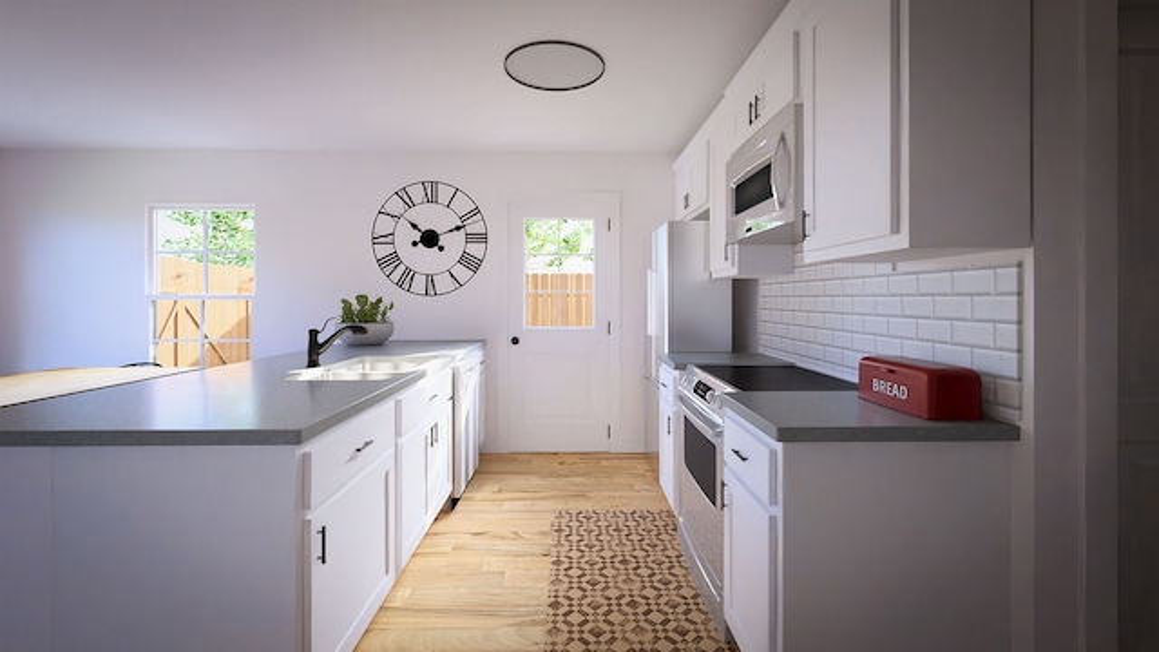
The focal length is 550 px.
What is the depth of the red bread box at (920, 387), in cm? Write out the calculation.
Endpoints: (858, 380), (982, 398)
True size: about 32.8 cm
Apparent size = sqrt((982 - 858)^2 + (398 - 380)^2) = 125 px
Distance from the camera = focal length * true size / apparent size = 550 * 32.8 / 125 = 144.3 cm
